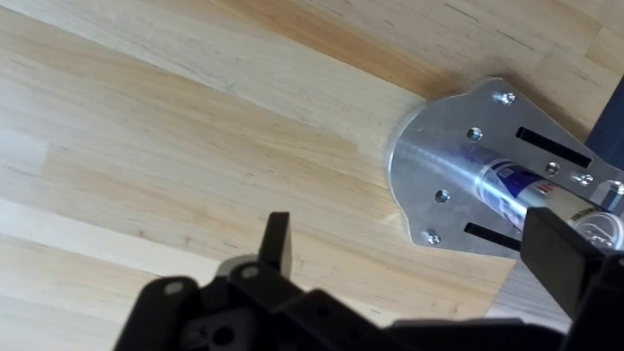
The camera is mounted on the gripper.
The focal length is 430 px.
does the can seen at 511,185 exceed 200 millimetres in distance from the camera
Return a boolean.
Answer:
True
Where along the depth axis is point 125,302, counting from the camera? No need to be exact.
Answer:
461 millimetres
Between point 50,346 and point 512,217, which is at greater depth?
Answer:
Point 50,346
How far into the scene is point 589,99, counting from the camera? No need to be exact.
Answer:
459 millimetres
